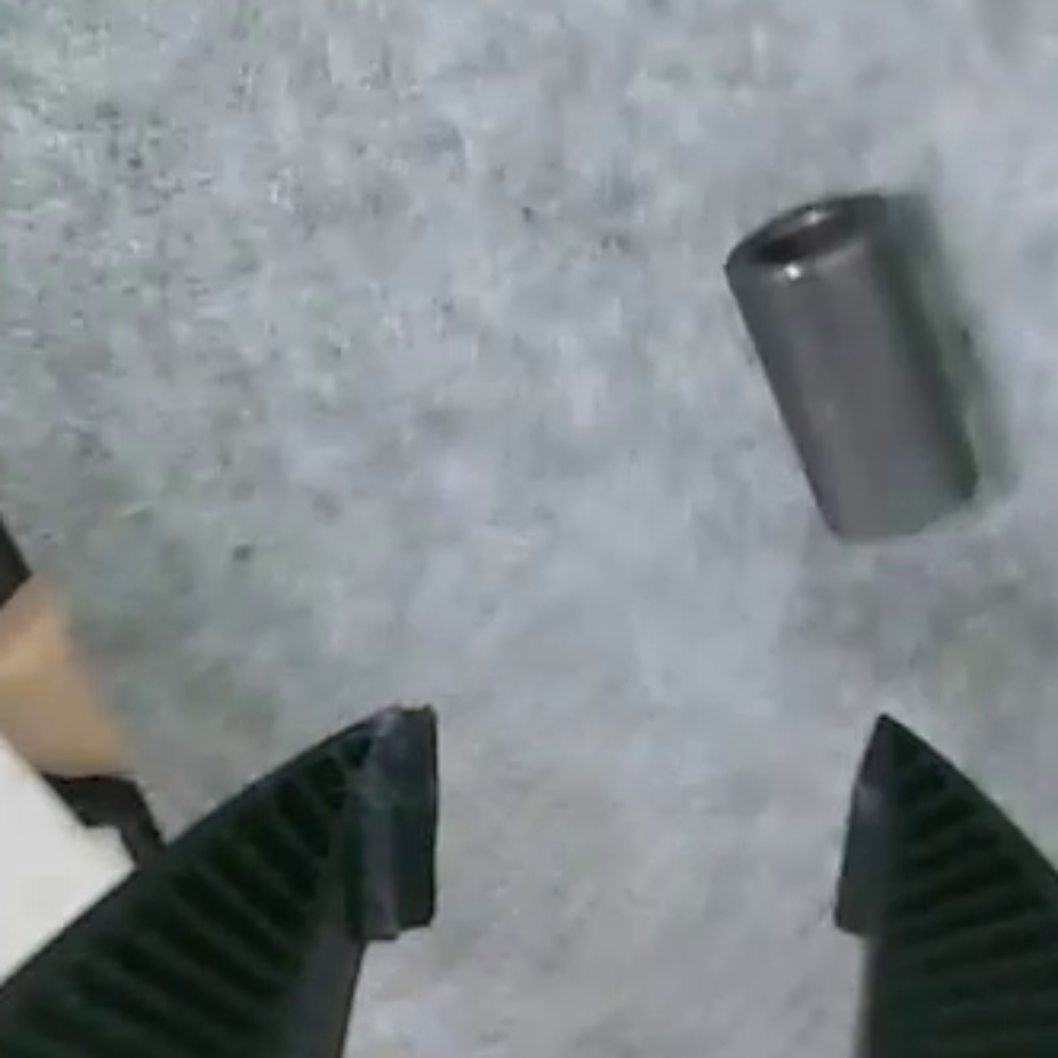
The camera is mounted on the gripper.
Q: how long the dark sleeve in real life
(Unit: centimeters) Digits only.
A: 3.8
